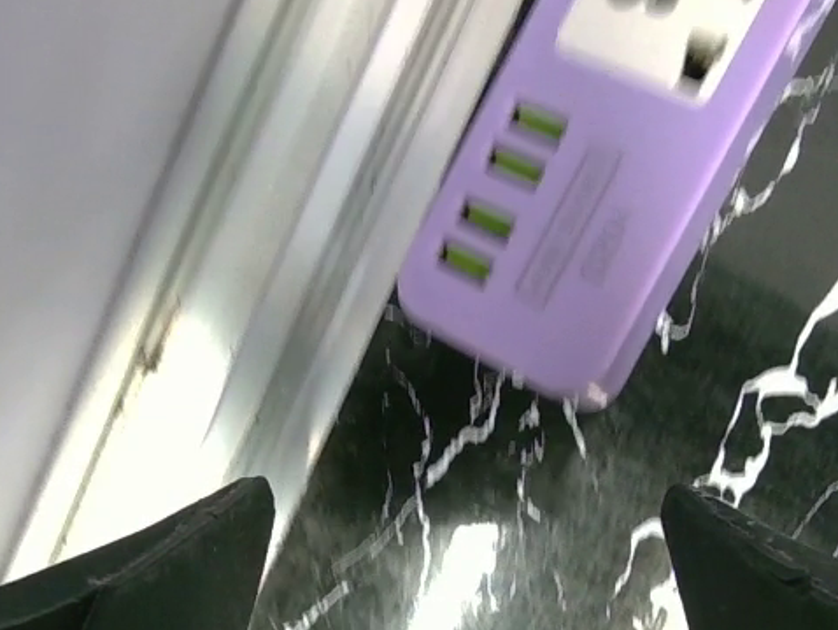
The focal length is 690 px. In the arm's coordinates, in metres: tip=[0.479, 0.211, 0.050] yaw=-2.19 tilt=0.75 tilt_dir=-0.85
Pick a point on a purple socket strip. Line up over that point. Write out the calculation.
Purple socket strip: pixel (628, 106)
Going straight down, the gripper lands at: (444, 467)
Offset right in the picture ≈ 0.028 m
Offset up in the picture ≈ 0.080 m
Picture right, in the arm's axes = (cos(yaw), sin(yaw)) = (cos(-2.19), sin(-2.19)) = (-0.580, -0.814)
Picture up, in the arm's axes = (-sin(yaw), cos(yaw)) = (0.814, -0.580)
Move = offset right × picture right + offset up × picture up = 0.028 × (-0.580, -0.814) + 0.080 × (0.814, -0.580) = (0.049, -0.069) m
Target = tip + move = (0.479, 0.211) + (0.049, -0.069) = (0.528, 0.142) m
Distance to move = √(0.049² + (-0.069)²) = 0.085 m
Lined up already (within 0.02 m)? 0.085 ≥ 0.02, so no
